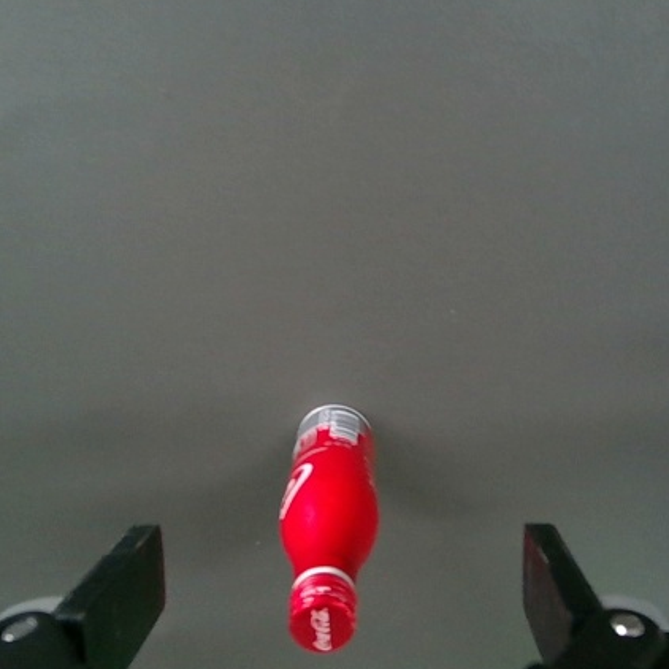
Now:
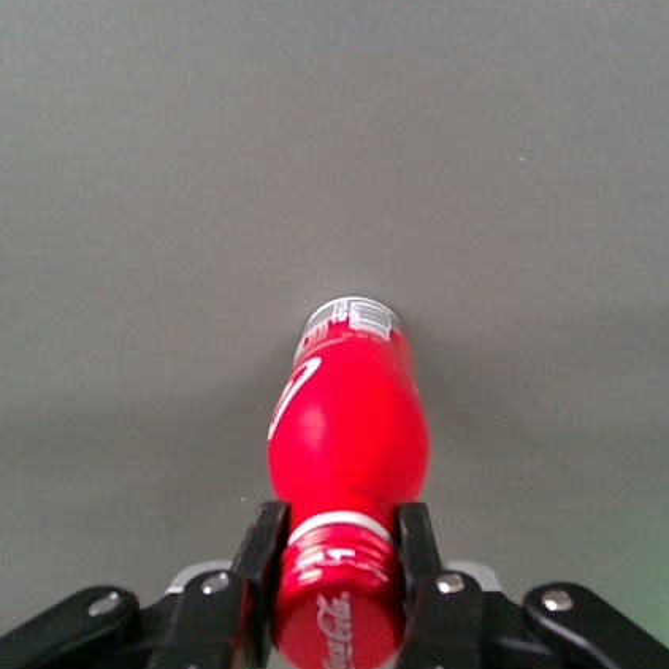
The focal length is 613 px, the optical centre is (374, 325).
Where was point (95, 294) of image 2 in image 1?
[161, 409]
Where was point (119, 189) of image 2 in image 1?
[180, 341]
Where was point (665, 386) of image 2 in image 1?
[562, 471]
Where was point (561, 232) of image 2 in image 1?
[484, 367]
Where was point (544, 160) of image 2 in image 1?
[471, 320]
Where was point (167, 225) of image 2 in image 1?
[212, 365]
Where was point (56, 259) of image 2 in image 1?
[135, 386]
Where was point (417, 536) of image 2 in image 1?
on the gripper
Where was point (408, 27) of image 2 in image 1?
[375, 237]
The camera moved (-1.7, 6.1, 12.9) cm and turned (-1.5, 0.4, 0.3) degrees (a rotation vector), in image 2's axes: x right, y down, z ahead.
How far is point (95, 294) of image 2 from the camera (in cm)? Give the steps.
In image 1: (161, 409)
Lens distortion: small
Corrected for the turn = (161, 409) rotated by (1.5, -0.4, -0.3) degrees = (157, 394)
Parallax in y = 394 − 294 = 100 px
Pixels from centre = 394 − 325 = 69 px
Depth = (focal length × move down − pixels from centre × move ahead) / parallax = (613 × 6.1 − 69 × 12.9) / 100 = (3739.3 − 890.1) / 100 = 2849.2 / 100 = 28.5 cm
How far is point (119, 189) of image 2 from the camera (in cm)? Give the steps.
In image 1: (180, 341)
Lens distortion: small
Corrected for the turn = (180, 341) rotated by (1.5, -0.4, -0.3) degrees = (175, 326)
Parallax in y = 326 − 189 = 137 px
Pixels from centre = 326 − 325 = 1 px
Depth = (focal length × move down − pixels from centre × move ahead) / parallax = (613 × 6.1 − 1 × 12.9) / 137 = (3739.3 − 12.9) / 137 = 3726.4 / 137 = 27.2 cm
